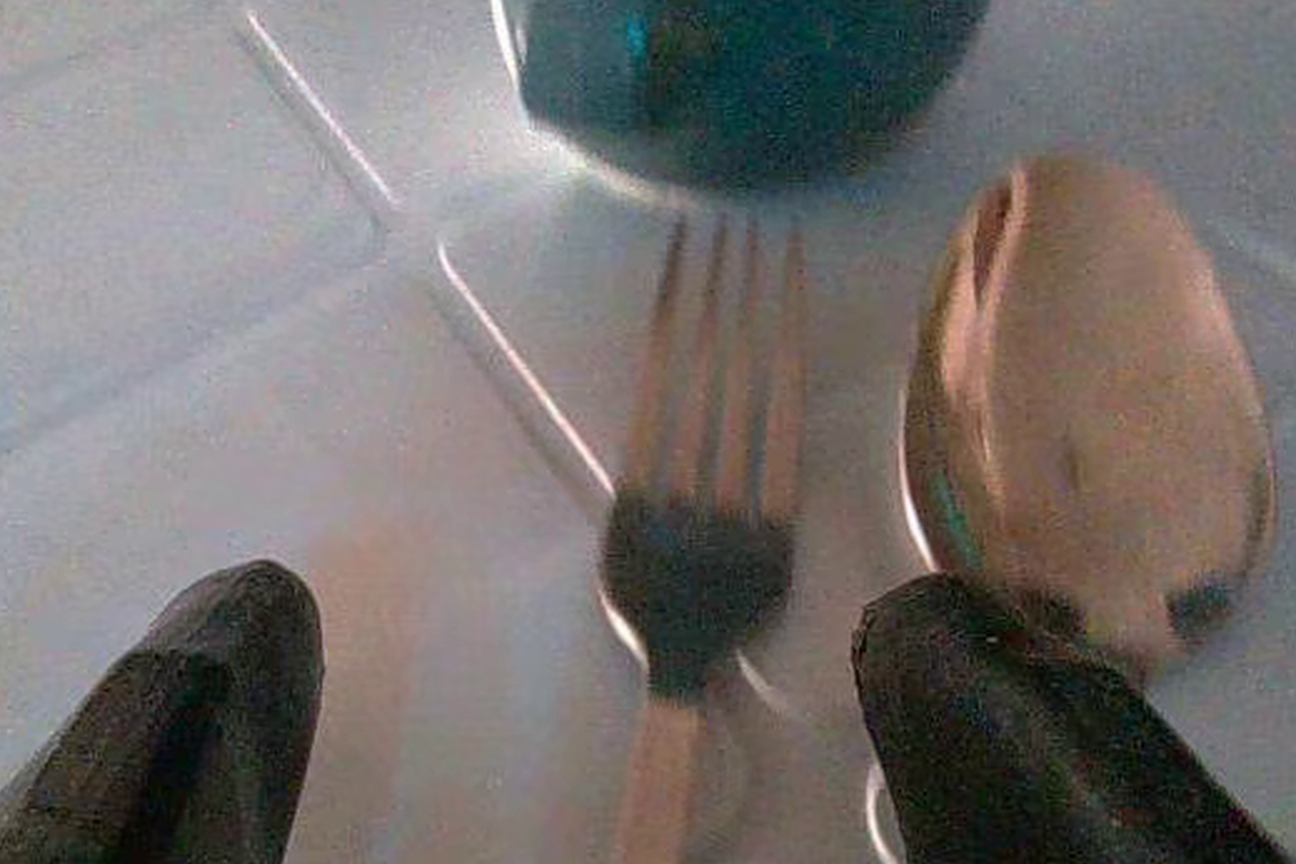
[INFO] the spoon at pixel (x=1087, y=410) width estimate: 4.1 cm.
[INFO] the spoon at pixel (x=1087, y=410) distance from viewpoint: 10.6 cm.
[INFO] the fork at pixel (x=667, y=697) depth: 10.6 cm.
